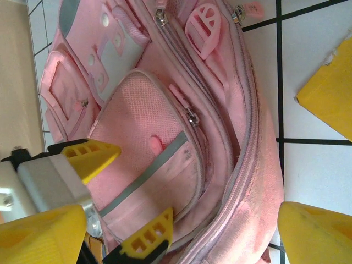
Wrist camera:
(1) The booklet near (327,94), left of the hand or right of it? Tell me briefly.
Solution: right
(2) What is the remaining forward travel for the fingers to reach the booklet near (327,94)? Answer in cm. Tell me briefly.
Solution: Close to 8.0 cm.
